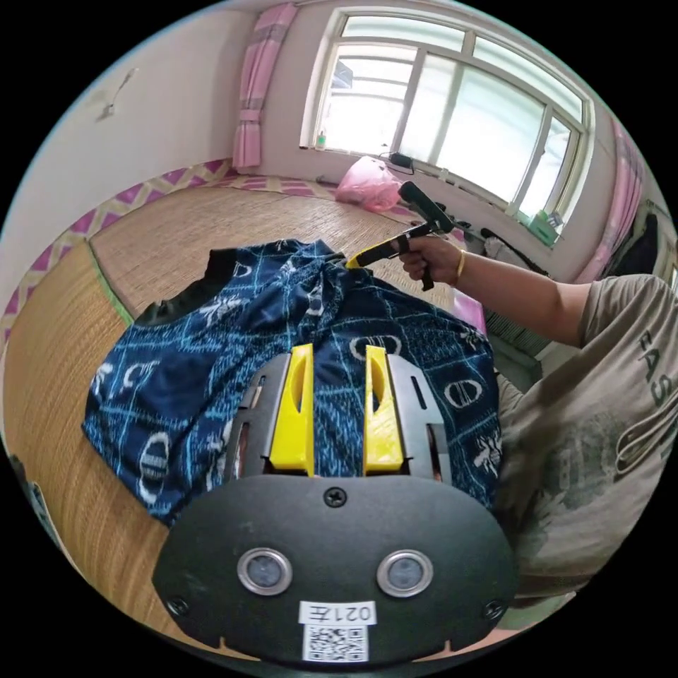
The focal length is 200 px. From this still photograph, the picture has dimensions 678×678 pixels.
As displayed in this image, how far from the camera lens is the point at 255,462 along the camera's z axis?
0.188 ft

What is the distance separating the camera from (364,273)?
1.151 feet

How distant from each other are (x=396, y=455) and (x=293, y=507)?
1.53 inches

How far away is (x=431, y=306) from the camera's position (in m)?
0.338

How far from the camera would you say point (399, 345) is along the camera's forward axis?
290mm

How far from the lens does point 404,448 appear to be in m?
0.064

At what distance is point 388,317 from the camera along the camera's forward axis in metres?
0.316

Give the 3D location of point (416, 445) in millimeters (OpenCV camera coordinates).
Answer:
(27, 38, 65)

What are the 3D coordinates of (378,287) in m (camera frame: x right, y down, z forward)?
(0.063, -0.102, 0.347)

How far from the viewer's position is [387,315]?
0.318 m

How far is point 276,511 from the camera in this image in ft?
0.129

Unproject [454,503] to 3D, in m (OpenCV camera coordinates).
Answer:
(0.032, 0.046, 0.040)

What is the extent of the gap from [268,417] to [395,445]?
0.051 m

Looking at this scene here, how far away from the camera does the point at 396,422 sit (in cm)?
7.4

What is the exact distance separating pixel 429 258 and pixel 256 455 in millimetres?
355

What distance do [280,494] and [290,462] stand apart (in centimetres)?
1.6

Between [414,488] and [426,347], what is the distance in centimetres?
27.7

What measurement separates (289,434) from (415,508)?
5.0 cm
